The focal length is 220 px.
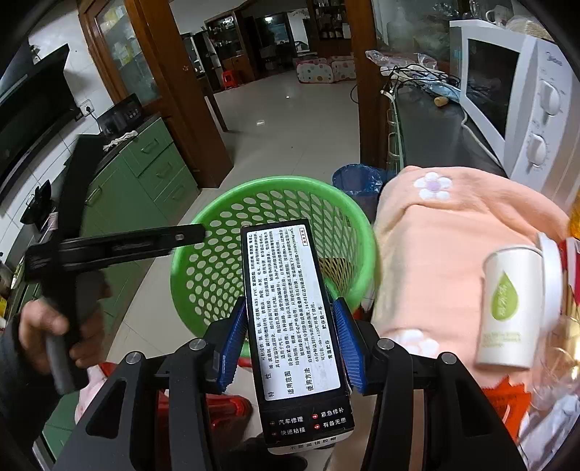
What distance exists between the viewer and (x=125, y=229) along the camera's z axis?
3.565ft

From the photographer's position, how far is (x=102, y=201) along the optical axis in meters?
0.898

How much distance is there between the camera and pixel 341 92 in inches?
101.36

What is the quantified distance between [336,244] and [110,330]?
1501 millimetres

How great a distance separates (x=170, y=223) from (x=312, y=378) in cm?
161.0

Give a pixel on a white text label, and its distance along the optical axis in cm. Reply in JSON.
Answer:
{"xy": [290, 312], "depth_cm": 10.7}

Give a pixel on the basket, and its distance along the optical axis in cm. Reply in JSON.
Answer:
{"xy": [203, 268], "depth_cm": 34.0}

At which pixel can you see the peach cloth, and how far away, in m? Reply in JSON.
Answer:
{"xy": [435, 246], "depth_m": 0.182}

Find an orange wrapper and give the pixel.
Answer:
(508,402)

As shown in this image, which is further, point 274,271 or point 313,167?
point 313,167

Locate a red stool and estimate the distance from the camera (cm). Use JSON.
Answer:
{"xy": [218, 409], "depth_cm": 57.1}

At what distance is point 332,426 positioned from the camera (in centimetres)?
7.2

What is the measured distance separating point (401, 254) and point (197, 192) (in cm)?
170.7

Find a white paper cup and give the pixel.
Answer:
(508,308)

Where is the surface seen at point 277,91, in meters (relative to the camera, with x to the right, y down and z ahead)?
(-0.203, -2.597, 3.057)

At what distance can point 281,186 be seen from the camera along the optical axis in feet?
1.145

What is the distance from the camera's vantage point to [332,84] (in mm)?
2873

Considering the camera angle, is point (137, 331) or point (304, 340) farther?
point (137, 331)

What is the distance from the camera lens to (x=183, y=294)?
266 millimetres

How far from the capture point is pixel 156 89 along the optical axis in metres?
1.002

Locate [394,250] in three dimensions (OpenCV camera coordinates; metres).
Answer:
(0.114, 0.004, 0.222)

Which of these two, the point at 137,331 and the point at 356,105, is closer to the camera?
the point at 137,331

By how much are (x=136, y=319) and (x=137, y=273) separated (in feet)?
1.005
